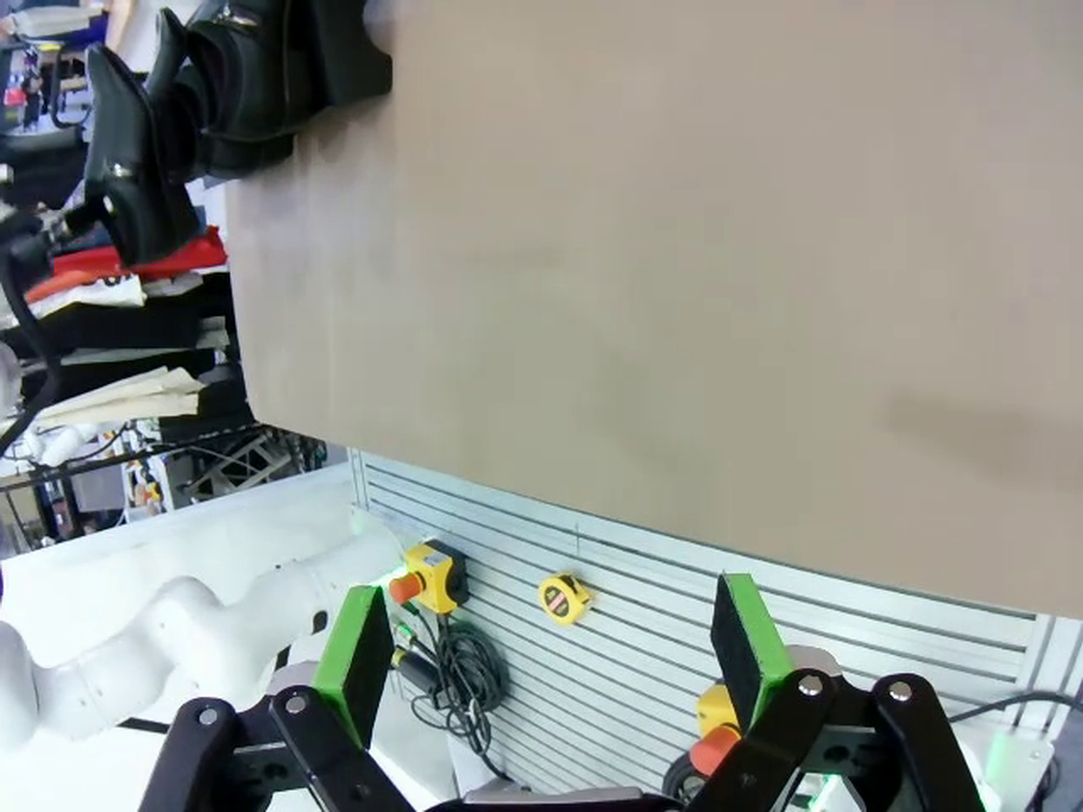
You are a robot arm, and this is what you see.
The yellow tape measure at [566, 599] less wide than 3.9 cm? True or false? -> false
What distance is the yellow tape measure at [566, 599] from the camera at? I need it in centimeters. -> 68.5 cm
